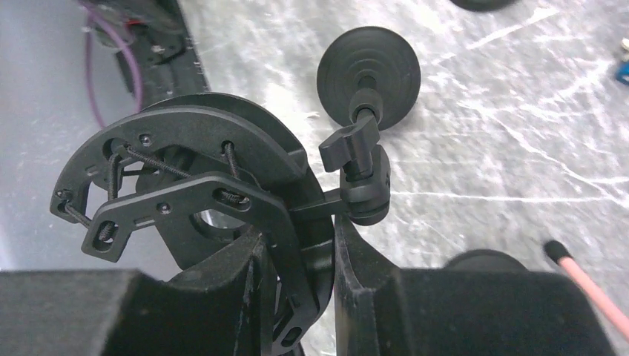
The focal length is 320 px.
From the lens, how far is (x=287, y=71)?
434 millimetres

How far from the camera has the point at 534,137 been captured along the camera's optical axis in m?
0.370

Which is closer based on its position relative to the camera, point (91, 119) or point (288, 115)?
point (288, 115)

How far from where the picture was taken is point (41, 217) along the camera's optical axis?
54.6 cm

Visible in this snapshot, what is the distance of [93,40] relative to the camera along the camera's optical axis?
498 millimetres

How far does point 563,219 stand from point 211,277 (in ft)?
1.395

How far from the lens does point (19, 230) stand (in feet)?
1.840

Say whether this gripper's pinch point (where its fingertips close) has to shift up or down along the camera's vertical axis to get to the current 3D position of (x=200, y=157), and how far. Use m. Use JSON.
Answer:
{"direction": "up", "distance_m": 0.025}

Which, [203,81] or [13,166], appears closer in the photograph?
[203,81]

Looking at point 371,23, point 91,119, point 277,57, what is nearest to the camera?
point 371,23

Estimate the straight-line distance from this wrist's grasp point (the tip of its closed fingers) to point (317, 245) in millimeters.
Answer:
27

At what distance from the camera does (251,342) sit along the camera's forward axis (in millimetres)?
79

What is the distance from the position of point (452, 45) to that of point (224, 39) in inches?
12.00

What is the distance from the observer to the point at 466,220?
39.2 centimetres

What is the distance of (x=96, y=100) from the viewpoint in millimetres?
503

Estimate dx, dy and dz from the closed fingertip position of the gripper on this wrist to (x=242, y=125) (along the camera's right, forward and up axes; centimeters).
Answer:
(-1.9, -4.6, 3.5)

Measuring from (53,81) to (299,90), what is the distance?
0.420 metres

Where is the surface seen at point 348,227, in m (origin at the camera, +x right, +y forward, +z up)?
(0.010, 0.118, -0.019)

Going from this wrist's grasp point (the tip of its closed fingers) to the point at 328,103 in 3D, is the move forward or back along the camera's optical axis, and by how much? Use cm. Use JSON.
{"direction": "forward", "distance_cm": 20.1}

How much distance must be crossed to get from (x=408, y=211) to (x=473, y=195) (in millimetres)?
80

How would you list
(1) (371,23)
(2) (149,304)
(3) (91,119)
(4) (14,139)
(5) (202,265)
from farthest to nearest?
(4) (14,139) → (3) (91,119) → (1) (371,23) → (5) (202,265) → (2) (149,304)

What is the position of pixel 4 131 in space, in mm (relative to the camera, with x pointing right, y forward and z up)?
(-547, 553, 78)

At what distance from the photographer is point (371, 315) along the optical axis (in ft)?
0.156

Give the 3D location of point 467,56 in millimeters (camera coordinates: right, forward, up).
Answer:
(176, 382, 143)

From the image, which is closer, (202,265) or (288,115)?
(202,265)

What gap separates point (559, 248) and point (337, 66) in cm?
31.8

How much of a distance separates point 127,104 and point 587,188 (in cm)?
62.3
